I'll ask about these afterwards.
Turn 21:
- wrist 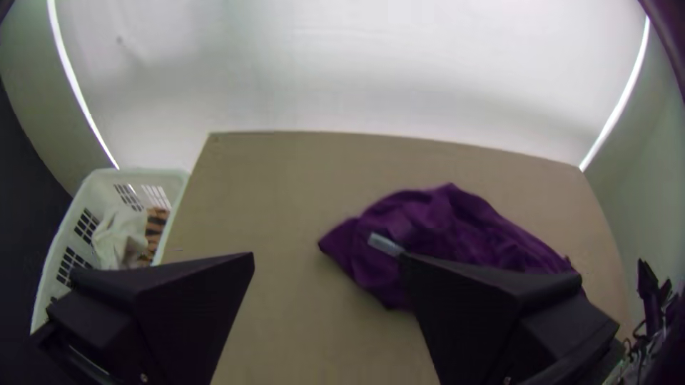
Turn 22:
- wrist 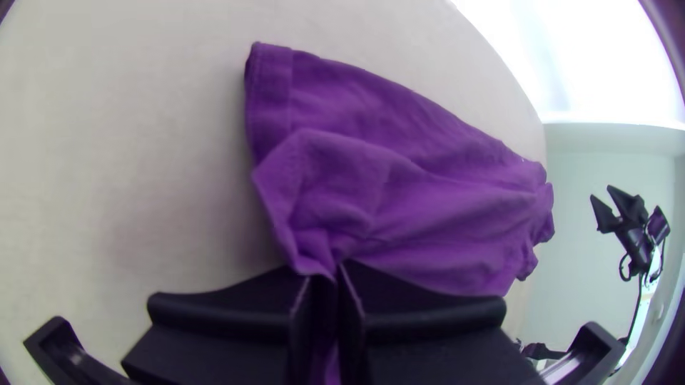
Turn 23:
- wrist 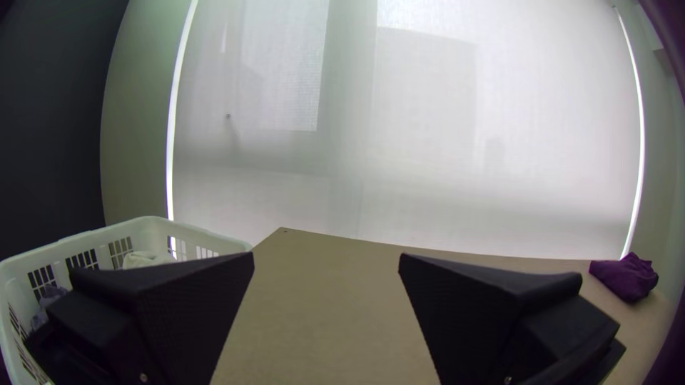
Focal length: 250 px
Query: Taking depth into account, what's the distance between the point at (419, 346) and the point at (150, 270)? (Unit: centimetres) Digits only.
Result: 28.3
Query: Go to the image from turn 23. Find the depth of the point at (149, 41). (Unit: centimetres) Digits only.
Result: 61.4
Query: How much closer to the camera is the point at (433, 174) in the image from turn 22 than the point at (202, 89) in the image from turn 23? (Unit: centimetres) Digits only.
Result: 45.4
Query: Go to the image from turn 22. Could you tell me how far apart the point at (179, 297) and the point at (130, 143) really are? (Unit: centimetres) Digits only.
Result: 7.6
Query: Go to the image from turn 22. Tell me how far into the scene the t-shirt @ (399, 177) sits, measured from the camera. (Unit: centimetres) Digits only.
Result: 14.0
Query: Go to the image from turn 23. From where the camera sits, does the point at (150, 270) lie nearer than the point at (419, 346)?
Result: Yep.
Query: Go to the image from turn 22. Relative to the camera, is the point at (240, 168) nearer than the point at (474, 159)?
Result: Yep.
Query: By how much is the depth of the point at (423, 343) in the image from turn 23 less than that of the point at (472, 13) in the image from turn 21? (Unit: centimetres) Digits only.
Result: 8.3
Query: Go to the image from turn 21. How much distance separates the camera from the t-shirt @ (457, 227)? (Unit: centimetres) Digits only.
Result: 32.5
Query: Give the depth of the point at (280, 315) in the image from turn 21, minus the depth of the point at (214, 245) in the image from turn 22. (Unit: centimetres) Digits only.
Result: 19.6
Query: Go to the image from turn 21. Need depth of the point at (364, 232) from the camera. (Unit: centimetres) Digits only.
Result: 33.7
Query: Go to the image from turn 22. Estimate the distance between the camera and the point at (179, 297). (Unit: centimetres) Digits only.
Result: 4.1
